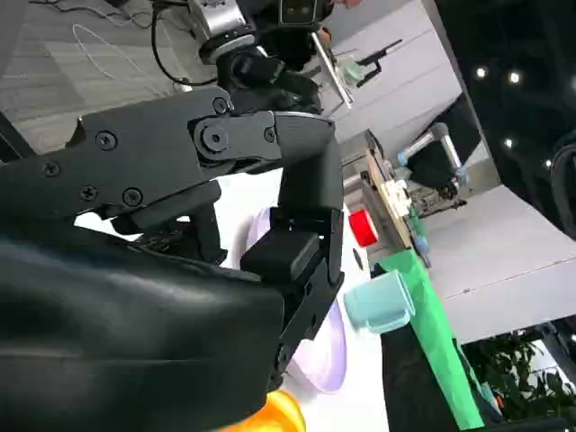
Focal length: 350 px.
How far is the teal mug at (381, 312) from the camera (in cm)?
56.6
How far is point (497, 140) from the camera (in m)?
3.669
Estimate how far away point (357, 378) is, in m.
0.487
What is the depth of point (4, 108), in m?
0.965
